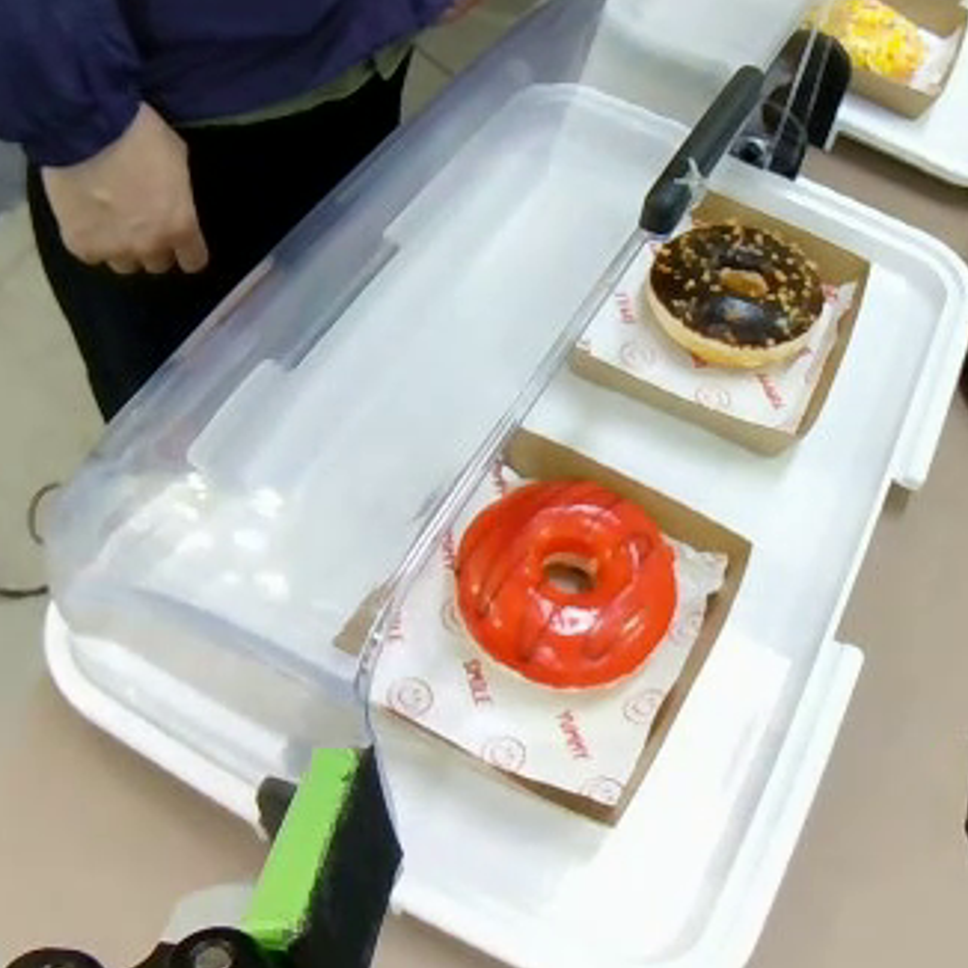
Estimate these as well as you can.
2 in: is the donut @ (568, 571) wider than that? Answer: Yes
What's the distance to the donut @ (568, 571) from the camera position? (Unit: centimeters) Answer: About 44.1 cm.
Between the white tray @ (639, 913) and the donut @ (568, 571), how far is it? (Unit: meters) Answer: I'd say 0.142 m.
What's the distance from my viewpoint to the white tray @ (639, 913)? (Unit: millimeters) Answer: 386 mm.
